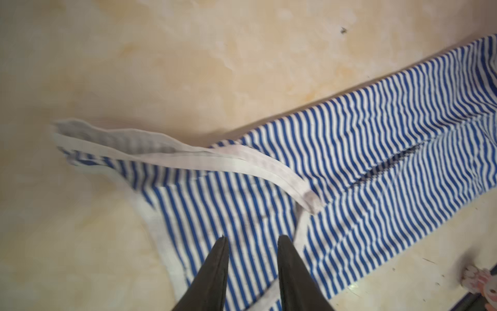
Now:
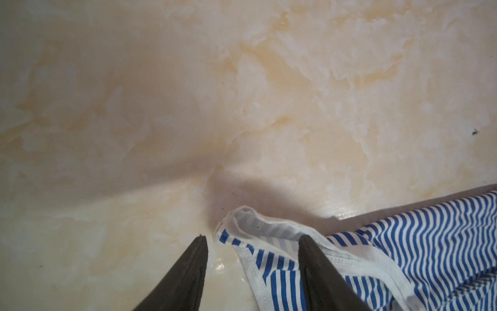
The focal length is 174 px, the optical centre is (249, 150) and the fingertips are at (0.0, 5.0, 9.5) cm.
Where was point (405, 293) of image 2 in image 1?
[300, 190]
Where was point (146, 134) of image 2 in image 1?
out of view
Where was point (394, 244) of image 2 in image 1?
[279, 146]
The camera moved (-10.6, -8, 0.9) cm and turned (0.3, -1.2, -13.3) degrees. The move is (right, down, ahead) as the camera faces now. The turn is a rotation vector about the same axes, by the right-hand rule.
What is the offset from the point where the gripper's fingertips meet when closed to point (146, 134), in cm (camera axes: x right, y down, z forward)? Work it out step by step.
Same point in image 1: out of view, so can't triangulate
Depth by eye ≈ 12.4 cm
Right of the camera = (x − centre x) × depth ÷ focal length = (146 − 249) × 12.4 ÷ 174 = -7.3 cm
Down from the camera = (y − centre y) × depth ÷ focal length = (134 − 150) × 12.4 ÷ 174 = -1.1 cm
From the fingertips = (right, down, depth) − fingertips = (-7.3, -1.1, 12.4) − (0.0, 5.0, 9.5) = (-7.3, -6.1, 2.9) cm
Would the fingertips close on that exact spot? no
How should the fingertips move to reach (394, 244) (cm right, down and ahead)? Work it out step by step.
Same point in image 1: (279, 146)
Lens distortion: small
With the camera's turn undone = (279, 146) rotated by (-0.3, 1.2, 13.3) degrees = (283, 154)
Disparity in x = 283 − 394 = -111 px
Pixels from centre = 283 − 249 = 34 px
Depth = (focal length × move right − pixels from centre × move ahead) ÷ disparity = (174 × (-10.6) − 34 × 0.9) ÷ (-111) = (-1844.4 − 30.6) ÷ (-111) = -1875 ÷ (-111) = 16.9 cm
Right of the camera ≈ 14.2 cm
Down from the camera ≈ 8.6 cm
From the fingertips = (right, down, depth) − fingertips = (14.2, 8.6, 16.9) − (0.0, 5.0, 9.5) = (14.2, 3.6, 7.4) cm
Would the fingertips close on that exact spot? no
